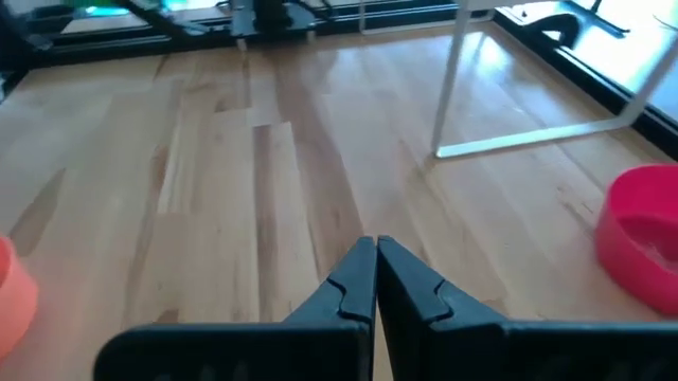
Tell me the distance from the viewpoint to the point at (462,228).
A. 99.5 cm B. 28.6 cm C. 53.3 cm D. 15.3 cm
B
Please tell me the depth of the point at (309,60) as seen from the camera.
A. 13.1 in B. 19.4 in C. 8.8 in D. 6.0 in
B
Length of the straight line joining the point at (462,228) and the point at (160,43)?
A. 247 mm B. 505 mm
B
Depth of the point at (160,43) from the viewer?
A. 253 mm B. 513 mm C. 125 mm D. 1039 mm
B
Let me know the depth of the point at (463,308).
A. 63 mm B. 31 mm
A
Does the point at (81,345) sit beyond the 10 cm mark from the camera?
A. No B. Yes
B
